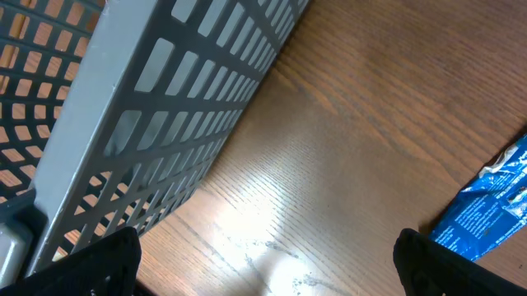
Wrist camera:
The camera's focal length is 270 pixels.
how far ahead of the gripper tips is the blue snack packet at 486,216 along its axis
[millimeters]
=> 145 mm
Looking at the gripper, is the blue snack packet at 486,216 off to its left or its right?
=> right
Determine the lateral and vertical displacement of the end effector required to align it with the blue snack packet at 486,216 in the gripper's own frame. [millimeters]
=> 229 mm right, 112 mm down
